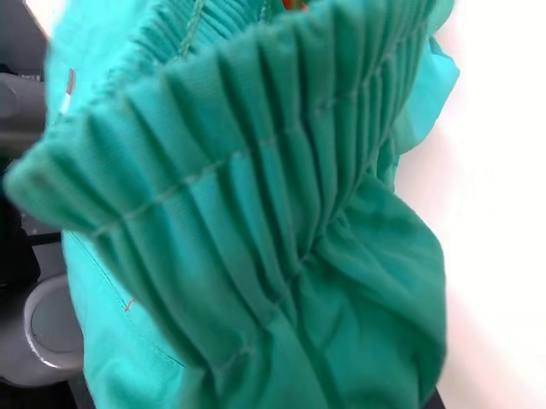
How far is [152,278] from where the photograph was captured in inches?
3.49

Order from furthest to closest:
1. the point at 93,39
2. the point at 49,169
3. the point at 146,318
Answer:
the point at 93,39, the point at 146,318, the point at 49,169

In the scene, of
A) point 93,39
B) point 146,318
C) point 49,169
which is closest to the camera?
point 49,169

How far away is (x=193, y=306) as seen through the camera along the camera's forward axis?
94 millimetres

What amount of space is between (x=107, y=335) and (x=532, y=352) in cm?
23.2

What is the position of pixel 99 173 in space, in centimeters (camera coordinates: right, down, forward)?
(-3.9, -0.7, 7.8)

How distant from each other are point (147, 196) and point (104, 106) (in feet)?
0.07

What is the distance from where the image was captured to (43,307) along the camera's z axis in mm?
289

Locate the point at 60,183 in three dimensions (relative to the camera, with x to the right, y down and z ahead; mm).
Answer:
(-47, -5, 75)

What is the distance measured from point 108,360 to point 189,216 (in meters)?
0.10

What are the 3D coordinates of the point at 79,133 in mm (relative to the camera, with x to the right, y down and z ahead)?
(-41, -15, 73)

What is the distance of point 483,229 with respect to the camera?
20.1cm

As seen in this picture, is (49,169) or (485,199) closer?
(49,169)

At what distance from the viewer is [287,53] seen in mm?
85

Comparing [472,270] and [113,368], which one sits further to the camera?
[472,270]

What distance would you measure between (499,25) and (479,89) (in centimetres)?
4.6

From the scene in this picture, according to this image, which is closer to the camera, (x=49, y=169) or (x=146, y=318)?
(x=49, y=169)

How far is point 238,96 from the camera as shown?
0.09 m

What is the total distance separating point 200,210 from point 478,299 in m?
0.18

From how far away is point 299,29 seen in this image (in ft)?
0.28

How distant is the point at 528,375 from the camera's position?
19.0 centimetres

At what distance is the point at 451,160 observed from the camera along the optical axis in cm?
20.6
